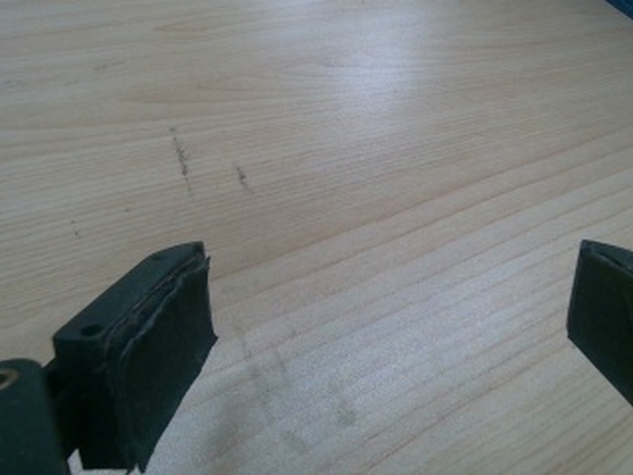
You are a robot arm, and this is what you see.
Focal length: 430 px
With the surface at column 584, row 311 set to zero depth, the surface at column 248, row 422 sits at 3.8 cm.
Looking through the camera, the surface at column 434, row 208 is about 17.6 cm away.
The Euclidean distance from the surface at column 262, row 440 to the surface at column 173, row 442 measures 2.5 cm.
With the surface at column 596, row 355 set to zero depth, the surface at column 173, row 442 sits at 3.6 cm.
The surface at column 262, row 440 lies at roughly 12.4 cm from the camera.
